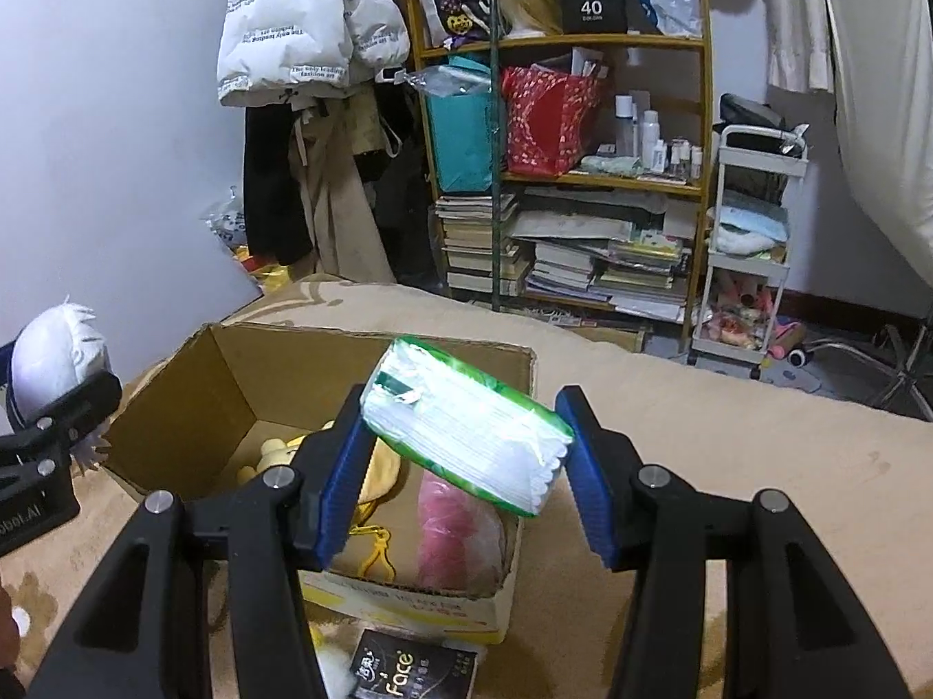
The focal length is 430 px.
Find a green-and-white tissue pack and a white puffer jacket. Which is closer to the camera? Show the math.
Green-and-white tissue pack: at (465, 425), depth ≈ 9.6 cm
White puffer jacket: at (304, 16), depth ≈ 69.5 cm
Comparison: 9.6 < 69.5
Answer: green-and-white tissue pack
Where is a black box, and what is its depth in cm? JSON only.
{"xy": [593, 6], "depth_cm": 73.1}
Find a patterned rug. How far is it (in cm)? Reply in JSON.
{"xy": [778, 449], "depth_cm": 25.8}
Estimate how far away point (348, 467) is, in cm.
8.1
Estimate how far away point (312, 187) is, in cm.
107.7
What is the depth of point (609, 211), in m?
1.000
